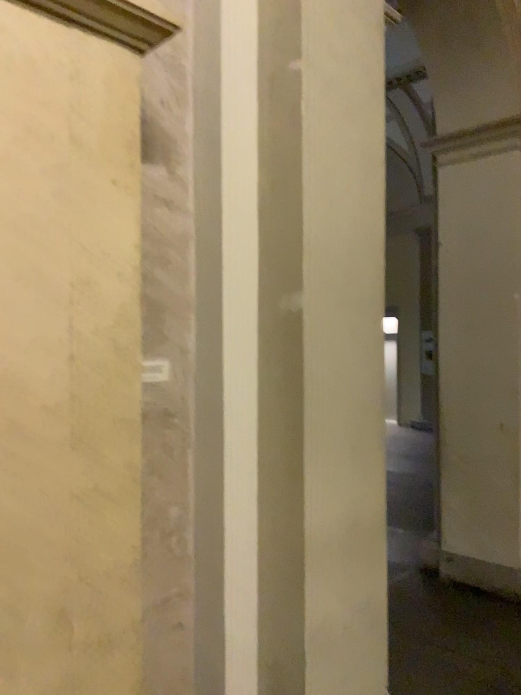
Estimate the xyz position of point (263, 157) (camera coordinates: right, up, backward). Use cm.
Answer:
(1, 69, -213)

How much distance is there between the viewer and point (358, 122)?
231cm

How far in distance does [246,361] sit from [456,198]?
2771 mm

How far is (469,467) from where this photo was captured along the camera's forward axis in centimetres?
413

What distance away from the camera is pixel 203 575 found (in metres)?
2.08

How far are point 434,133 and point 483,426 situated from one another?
218cm

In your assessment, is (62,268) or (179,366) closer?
(62,268)

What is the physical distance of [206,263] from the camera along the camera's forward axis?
2.08 meters

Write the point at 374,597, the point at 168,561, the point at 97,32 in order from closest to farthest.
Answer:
the point at 97,32 < the point at 168,561 < the point at 374,597

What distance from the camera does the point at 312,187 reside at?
6.80 ft

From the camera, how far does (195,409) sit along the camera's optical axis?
2.09m

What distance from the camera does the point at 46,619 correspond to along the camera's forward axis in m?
1.48

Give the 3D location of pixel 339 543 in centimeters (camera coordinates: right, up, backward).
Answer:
(29, -74, -219)

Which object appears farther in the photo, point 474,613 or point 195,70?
point 474,613

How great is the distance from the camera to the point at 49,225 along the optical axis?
58.7 inches

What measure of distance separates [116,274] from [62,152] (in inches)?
13.5

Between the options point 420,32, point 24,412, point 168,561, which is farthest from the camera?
point 420,32

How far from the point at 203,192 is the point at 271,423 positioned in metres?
0.86

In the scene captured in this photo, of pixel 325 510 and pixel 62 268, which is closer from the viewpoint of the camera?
pixel 62 268

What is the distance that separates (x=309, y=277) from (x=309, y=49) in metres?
0.81

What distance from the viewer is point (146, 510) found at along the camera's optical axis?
6.50 feet

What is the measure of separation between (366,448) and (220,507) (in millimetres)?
653

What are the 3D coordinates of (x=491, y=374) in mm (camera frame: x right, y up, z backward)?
(1585, -201, -4023)
